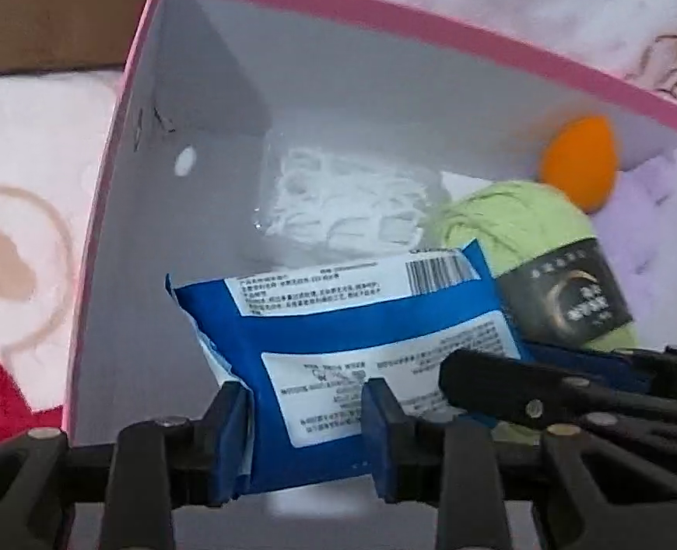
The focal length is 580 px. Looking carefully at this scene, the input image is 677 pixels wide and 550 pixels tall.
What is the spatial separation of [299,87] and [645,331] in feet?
0.742

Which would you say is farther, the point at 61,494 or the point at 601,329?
the point at 601,329

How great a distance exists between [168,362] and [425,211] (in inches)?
5.40

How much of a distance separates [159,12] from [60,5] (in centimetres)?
8.3

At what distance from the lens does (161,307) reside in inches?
9.87

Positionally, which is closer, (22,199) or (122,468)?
(122,468)

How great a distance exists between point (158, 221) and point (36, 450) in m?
0.190

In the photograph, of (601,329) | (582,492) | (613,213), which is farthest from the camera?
(613,213)

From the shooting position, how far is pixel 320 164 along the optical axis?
0.887ft

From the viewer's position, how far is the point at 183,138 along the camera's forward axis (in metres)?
0.277

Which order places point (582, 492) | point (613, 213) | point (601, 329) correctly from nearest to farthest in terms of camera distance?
1. point (582, 492)
2. point (601, 329)
3. point (613, 213)

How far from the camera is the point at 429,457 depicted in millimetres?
102

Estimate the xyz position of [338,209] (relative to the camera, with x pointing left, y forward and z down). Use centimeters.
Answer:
(0.0, 26.4, -3.0)

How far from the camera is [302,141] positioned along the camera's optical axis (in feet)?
0.897

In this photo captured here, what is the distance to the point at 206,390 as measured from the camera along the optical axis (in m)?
0.246

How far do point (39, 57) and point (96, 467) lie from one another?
24.0 cm

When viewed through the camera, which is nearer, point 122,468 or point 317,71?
point 122,468

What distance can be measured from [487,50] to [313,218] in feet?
0.349

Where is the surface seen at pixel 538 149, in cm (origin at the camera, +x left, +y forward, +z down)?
(-10.4, 28.8, -6.5)

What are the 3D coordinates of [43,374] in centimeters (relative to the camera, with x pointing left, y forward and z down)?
(12.6, 22.5, 4.3)

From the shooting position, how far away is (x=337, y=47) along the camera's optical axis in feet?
0.741

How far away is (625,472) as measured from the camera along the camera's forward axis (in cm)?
8.2

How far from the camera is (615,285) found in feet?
0.797
